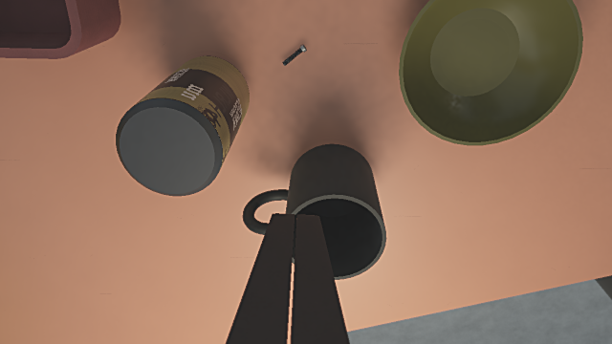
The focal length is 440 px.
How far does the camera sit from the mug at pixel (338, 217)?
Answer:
42.1 centimetres
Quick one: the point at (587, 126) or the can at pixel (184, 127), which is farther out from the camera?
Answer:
the point at (587, 126)
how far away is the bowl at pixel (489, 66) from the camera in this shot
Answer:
35.3 centimetres
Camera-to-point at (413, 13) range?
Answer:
34.0 centimetres
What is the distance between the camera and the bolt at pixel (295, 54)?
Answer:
35.3 centimetres
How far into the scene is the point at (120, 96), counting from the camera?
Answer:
37.8 centimetres
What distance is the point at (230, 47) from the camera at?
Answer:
35.6 centimetres
